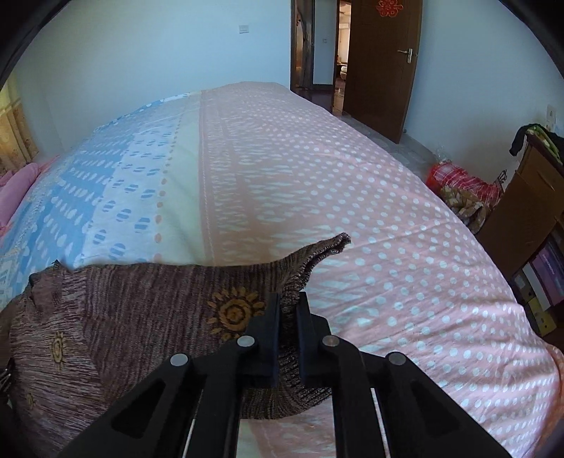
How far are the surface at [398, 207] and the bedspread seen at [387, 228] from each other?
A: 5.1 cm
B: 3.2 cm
A
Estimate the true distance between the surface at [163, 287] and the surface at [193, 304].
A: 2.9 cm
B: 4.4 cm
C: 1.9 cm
B
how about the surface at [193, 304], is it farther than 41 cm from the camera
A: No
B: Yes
A
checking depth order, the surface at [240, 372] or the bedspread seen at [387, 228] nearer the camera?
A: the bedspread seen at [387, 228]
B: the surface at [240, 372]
B
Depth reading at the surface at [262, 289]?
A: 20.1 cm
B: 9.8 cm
A
